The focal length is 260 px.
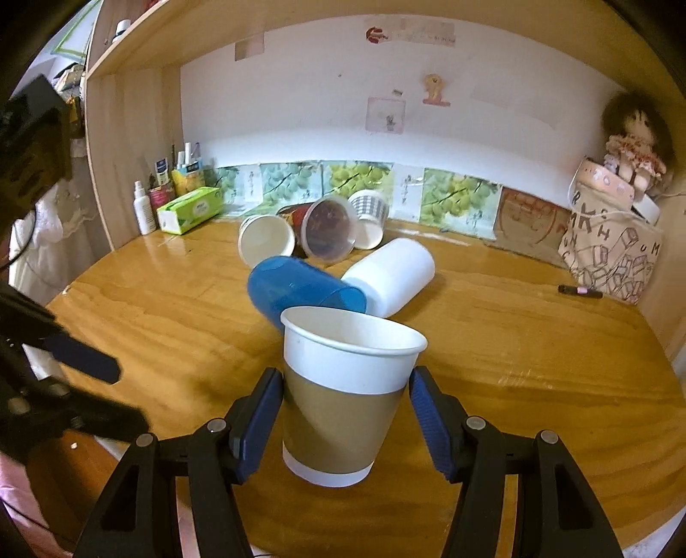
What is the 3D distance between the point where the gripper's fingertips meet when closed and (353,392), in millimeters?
32

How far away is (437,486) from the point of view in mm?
133

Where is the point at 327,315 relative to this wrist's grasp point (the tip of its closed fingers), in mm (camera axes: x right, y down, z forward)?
(-12, -30, 12)

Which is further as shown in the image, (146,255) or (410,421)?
(146,255)

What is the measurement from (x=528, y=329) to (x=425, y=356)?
5.41 inches

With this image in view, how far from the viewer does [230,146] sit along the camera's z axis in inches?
20.30

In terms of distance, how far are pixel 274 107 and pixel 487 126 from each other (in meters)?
0.430

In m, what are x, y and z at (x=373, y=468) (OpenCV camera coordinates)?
(0.017, 0.107, 0.146)

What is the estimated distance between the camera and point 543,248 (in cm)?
41.9

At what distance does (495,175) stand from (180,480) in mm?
602

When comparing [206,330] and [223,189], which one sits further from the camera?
[223,189]

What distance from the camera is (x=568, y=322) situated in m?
0.253

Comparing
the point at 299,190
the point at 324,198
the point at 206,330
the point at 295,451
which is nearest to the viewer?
the point at 295,451

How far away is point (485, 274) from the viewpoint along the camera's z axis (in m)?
0.335

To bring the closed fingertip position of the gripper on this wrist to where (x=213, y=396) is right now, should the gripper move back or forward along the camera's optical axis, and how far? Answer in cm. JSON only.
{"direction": "forward", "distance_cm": 5.6}

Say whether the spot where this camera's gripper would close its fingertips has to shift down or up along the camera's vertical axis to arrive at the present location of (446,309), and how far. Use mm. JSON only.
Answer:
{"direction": "up", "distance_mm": 30}

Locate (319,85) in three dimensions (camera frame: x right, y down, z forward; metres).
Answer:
(-0.055, -0.429, 0.390)

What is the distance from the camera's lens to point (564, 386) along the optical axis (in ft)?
0.596

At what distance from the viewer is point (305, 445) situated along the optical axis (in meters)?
0.109

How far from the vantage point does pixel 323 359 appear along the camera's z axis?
95 mm

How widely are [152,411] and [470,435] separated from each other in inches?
9.06

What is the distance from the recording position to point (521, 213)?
41.9 centimetres

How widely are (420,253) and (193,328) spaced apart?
0.827 feet

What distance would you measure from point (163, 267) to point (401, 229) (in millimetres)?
410

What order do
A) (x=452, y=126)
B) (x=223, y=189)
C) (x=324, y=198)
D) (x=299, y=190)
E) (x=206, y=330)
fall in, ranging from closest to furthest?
(x=206, y=330)
(x=324, y=198)
(x=452, y=126)
(x=299, y=190)
(x=223, y=189)

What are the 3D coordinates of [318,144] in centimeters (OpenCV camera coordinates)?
(-5.9, -32.5, 47.0)

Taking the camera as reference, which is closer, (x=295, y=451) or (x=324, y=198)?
(x=295, y=451)
